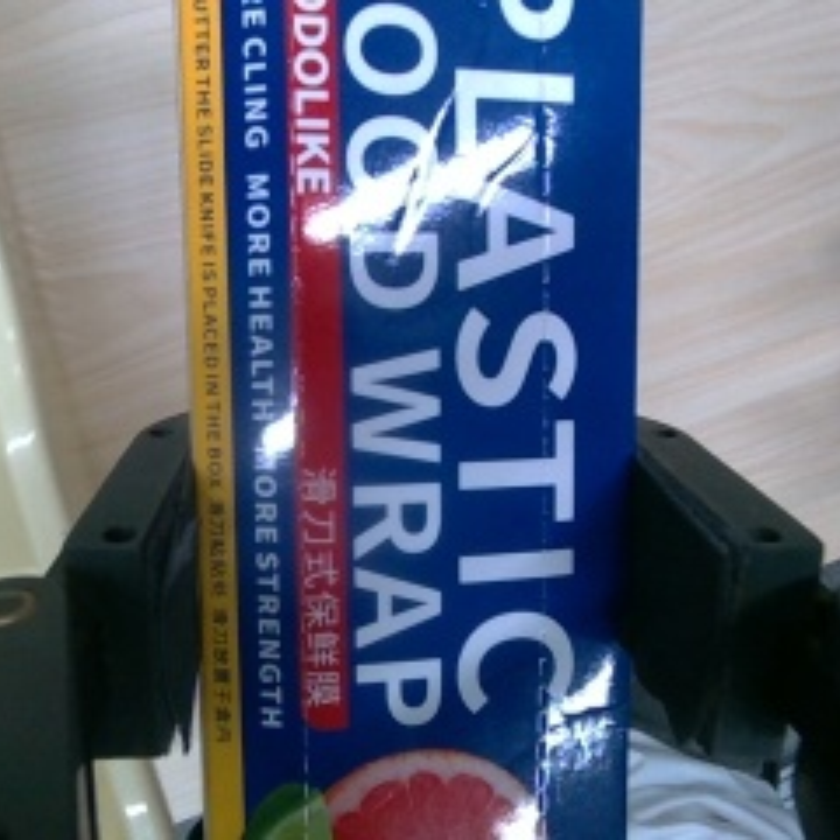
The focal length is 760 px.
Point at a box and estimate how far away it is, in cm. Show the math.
Position in the image: (414, 131)
Edge pixels: (194, 420), (631, 420)
Span in pixels = 631 - 194 = 437 px
Actual span ≈ 5.1 cm
Distance from the camera = focal length × actual span / span in pixels = 760 × 5.1 / 437 = 8.9 cm
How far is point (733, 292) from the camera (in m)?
0.388
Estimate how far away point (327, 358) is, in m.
0.085
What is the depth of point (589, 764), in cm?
9.0
